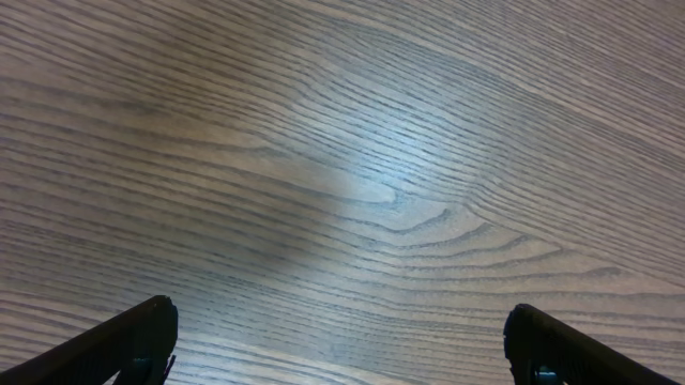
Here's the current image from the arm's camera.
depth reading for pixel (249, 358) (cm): 22
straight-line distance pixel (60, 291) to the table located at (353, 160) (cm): 18
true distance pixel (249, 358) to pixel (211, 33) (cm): 19
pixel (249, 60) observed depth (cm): 19
